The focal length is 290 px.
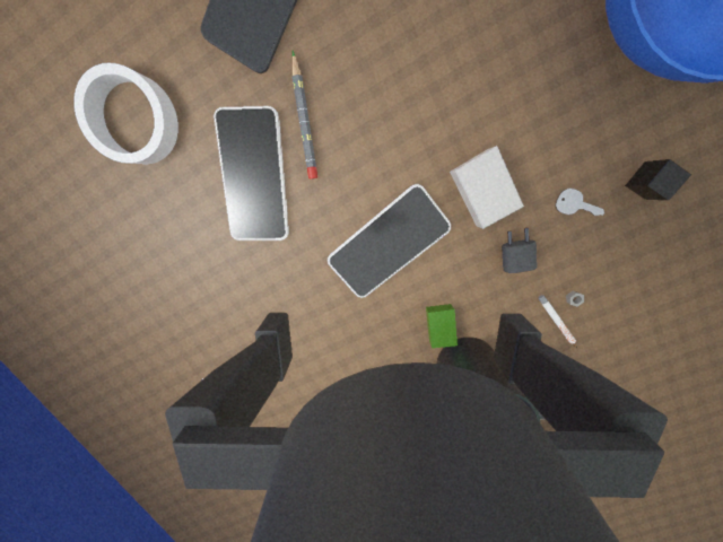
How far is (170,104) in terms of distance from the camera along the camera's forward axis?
31.8 centimetres

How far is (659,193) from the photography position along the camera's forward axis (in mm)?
301

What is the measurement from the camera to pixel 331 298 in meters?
0.380

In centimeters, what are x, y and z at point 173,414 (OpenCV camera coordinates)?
(-4.8, 3.7, 7.4)

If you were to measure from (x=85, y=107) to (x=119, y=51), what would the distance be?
0.071 meters

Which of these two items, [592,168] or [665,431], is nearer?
[592,168]

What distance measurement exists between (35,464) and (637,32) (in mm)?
846

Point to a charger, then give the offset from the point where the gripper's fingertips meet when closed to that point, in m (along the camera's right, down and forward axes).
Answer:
(519, 254), offset (0.166, -0.047, 0.204)

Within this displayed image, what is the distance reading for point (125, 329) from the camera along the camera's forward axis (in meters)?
0.405

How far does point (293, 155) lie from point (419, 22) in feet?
0.608

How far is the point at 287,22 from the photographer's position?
294mm

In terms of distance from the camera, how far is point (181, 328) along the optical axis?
1.315 feet

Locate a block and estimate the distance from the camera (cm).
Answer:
(487, 188), 31.1 cm

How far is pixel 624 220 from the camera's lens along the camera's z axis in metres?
0.338

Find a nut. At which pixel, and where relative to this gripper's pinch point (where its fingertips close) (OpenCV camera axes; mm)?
(576,300), offset (257, 9, 238)

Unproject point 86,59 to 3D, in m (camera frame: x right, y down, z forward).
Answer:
(-0.297, -0.229, 0.313)

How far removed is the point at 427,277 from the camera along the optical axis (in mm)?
367

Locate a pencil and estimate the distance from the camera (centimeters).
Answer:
(304,120), 31.2 centimeters

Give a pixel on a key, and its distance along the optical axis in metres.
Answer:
(574, 202), 0.332 metres

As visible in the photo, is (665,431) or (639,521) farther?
(639,521)

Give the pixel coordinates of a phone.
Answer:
(390,241)

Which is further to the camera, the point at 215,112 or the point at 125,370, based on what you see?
the point at 125,370

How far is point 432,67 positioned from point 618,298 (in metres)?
0.357
